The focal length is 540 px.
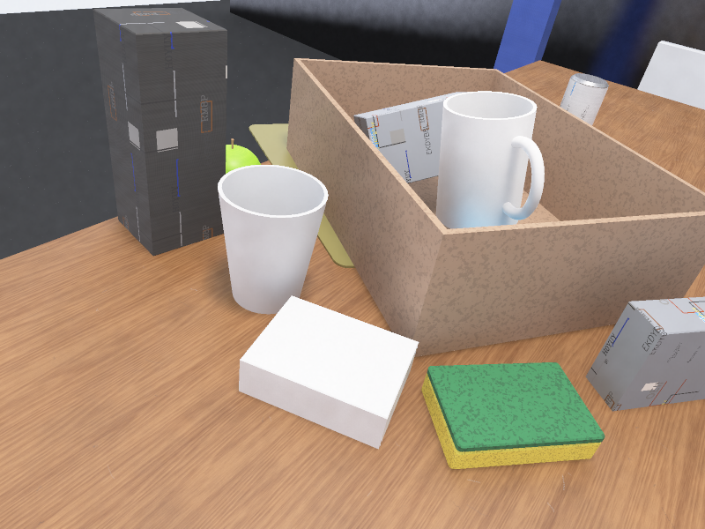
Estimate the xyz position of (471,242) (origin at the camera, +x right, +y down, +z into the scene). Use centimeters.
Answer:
(8.4, -1.6, 38.1)

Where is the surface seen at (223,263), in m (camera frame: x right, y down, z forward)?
(-0.122, -0.001, 0.507)

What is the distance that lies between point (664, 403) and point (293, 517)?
316 mm

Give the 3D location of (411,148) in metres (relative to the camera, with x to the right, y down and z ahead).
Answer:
(0.064, -0.124, 0.573)

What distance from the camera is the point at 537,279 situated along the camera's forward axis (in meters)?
0.432

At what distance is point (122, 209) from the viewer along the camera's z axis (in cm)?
51.9

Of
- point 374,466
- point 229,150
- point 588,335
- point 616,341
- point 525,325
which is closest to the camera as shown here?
point 374,466

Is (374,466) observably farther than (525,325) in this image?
No

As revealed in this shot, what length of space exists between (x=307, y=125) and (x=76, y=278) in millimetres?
309

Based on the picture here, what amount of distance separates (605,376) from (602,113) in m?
0.848

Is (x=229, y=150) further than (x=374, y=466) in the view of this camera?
Yes

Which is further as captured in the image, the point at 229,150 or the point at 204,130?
the point at 229,150

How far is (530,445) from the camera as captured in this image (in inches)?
14.07

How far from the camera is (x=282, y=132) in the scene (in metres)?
0.773

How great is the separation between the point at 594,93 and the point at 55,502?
766 millimetres

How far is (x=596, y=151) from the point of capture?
0.608 m

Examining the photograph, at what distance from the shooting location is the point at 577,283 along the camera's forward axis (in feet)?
1.493

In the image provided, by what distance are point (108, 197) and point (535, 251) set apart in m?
2.217

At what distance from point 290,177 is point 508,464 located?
0.280 meters

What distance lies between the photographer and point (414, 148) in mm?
573

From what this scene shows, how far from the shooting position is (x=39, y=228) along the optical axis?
2027 mm

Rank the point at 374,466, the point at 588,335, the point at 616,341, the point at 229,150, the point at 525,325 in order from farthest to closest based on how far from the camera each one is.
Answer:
the point at 229,150 > the point at 588,335 > the point at 525,325 > the point at 616,341 > the point at 374,466

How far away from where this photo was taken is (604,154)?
0.597 meters
